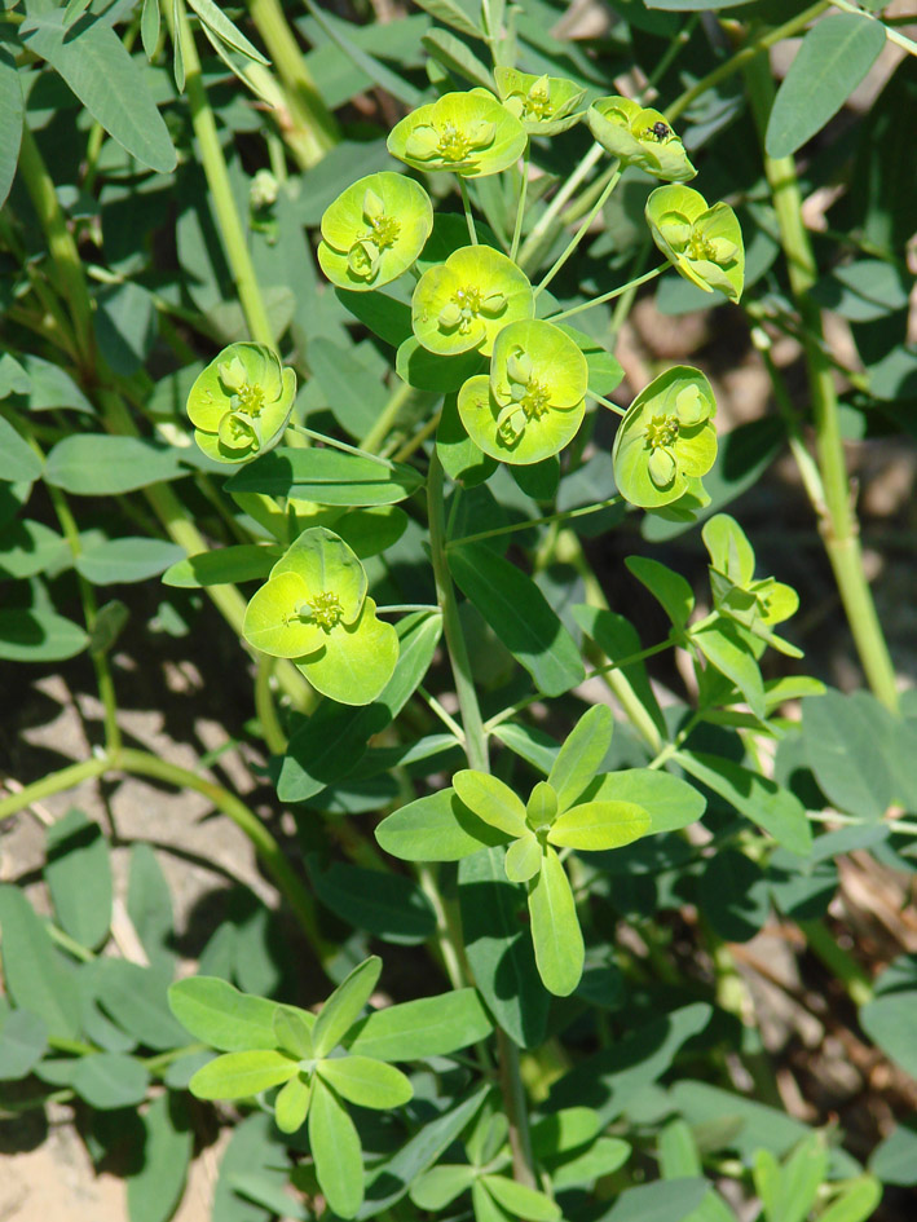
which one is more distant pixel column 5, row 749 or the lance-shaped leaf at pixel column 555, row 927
pixel column 5, row 749
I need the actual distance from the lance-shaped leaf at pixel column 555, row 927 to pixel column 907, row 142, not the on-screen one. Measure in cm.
24.5
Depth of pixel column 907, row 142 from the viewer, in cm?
43.1
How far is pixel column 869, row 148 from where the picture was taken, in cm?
43.6
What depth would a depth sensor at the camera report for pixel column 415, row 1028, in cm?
33.8
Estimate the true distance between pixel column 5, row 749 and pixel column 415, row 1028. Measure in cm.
16.3
